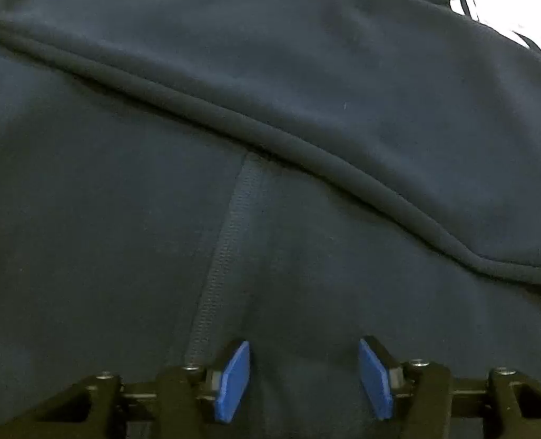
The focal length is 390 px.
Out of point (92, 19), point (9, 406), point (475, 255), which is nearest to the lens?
point (9, 406)

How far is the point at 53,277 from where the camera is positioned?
14.8 centimetres

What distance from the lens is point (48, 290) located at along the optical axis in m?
0.145

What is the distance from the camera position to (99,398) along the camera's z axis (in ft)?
0.250

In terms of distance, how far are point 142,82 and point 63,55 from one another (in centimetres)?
6.1

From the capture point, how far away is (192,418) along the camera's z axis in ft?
0.228

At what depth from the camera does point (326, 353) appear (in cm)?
13.8

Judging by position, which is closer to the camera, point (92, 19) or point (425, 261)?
point (425, 261)

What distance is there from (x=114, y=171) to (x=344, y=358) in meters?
0.130

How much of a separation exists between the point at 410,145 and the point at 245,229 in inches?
3.74

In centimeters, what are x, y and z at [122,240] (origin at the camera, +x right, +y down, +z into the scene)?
(-6.4, 0.8, 15.9)

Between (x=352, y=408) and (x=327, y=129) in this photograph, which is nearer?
(x=352, y=408)

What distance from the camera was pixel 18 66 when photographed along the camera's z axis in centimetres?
18.5

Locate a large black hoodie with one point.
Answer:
(194, 149)

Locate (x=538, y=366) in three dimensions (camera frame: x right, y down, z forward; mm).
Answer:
(120, 64, 136)

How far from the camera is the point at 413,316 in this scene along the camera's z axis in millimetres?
145

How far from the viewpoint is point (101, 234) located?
160 millimetres

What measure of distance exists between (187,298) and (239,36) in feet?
0.484
